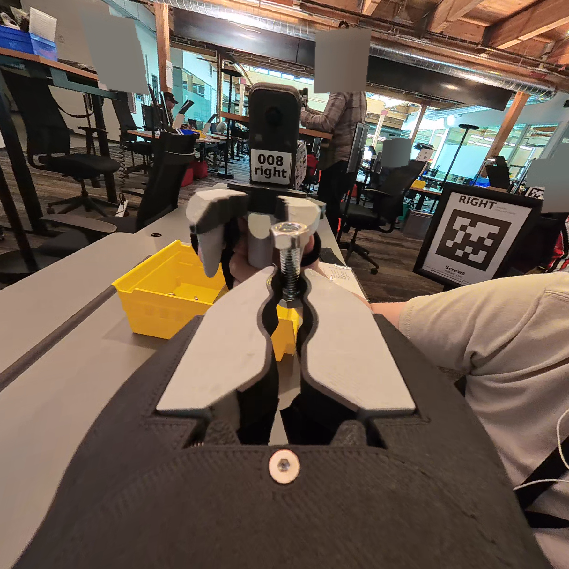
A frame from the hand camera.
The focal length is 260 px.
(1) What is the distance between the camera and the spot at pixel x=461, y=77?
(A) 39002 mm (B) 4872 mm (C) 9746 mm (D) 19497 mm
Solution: (B) 4872 mm
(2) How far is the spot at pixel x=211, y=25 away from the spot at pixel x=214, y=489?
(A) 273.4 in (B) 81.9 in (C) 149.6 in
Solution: (A) 273.4 in
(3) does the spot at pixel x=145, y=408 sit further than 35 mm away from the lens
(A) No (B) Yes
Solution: (B) Yes
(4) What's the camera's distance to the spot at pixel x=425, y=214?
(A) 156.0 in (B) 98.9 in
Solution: (A) 156.0 in
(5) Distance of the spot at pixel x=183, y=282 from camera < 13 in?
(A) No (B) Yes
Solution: (A) No
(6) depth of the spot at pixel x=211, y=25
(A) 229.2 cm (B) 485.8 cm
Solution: (B) 485.8 cm
